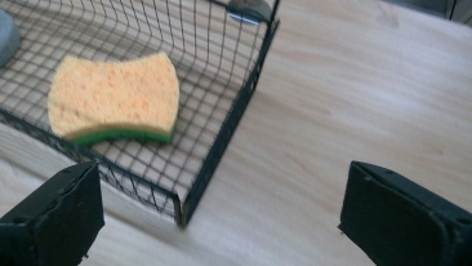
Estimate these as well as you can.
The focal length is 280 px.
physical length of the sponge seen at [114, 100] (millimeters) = 101
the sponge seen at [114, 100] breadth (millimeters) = 63
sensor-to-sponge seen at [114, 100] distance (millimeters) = 217
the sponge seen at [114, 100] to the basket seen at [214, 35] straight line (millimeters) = 134
